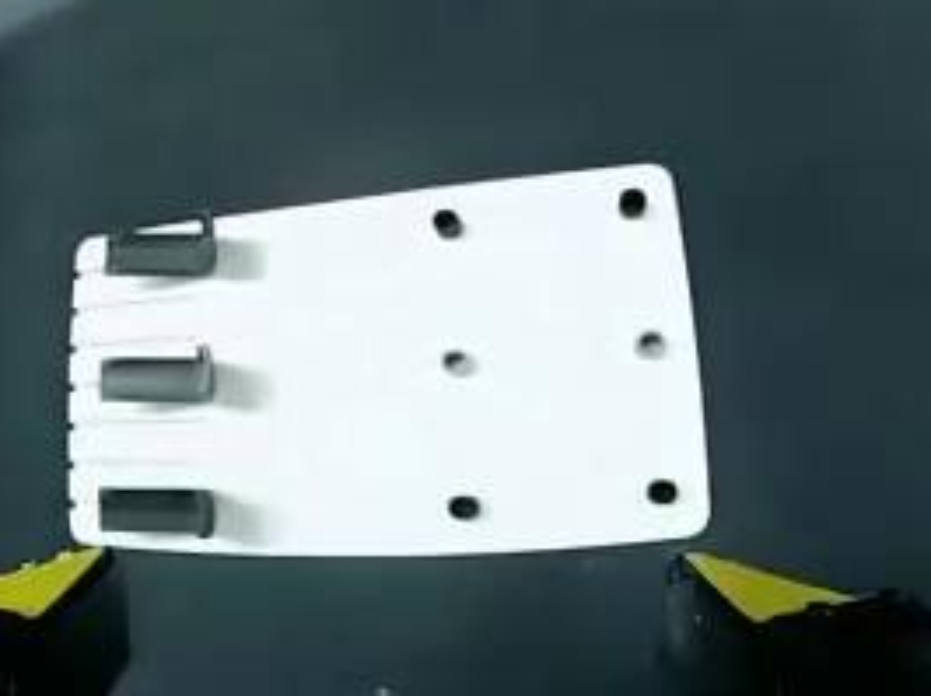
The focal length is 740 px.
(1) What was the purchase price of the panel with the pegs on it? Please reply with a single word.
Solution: Unknown
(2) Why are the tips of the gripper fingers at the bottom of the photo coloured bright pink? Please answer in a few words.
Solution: They are yellow and black, not pink.
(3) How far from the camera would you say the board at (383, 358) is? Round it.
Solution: 32 cm
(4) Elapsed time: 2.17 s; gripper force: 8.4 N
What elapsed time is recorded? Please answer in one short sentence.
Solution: The recorded elapsed time is 2.17 s.
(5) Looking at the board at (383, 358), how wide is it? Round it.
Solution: 16 cm
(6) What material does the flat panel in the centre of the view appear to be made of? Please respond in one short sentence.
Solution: The panel appears to be made of plastic.
